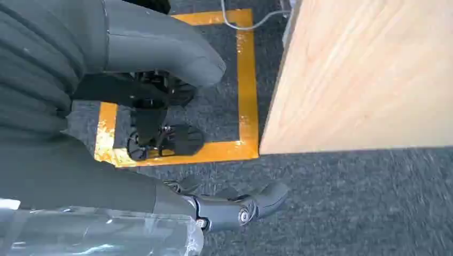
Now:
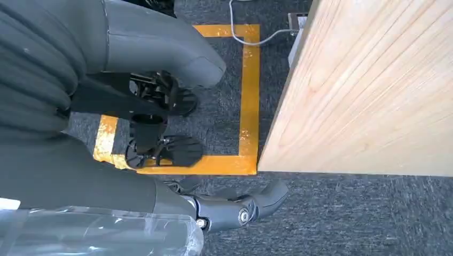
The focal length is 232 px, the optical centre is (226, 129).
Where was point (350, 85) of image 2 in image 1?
[347, 49]
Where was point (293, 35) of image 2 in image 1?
[286, 17]
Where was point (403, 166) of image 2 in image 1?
[403, 137]
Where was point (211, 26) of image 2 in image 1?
[202, 14]
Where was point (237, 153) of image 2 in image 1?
[238, 138]
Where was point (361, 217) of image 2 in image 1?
[364, 191]
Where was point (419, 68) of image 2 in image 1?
[416, 24]
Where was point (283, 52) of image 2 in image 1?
[277, 35]
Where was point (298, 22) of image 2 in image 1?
[290, 3]
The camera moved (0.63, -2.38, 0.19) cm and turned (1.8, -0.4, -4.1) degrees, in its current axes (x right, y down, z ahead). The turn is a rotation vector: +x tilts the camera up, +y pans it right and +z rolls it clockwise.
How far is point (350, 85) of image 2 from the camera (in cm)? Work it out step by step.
Match in image 1: (347, 49)
Lens distortion: small
With the camera's turn undone = (347, 49) rotated by (-1.8, 0.4, 4.1) degrees = (353, 66)
Shift in y = 66 - 85 = -19 px
Pixels from centre = 66 - 129 = -63 px
Depth = (focal length * move down - pixels from centre * move ahead) / shift = (232 * (-2.38) - (-63) * 0.19) / (-19) = (-552.16 - (-11.97)) / (-19) = -540.19 / (-19) = 28.4 cm
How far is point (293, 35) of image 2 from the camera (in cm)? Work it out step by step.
Match in image 1: (286, 17)
Lens distortion: small
With the camera's turn undone = (286, 17) rotated by (-1.8, 0.4, 4.1) degrees = (294, 30)
Shift in y = 30 - 35 = -5 px, too small to triangulate
Depth ~ 97.4 cm
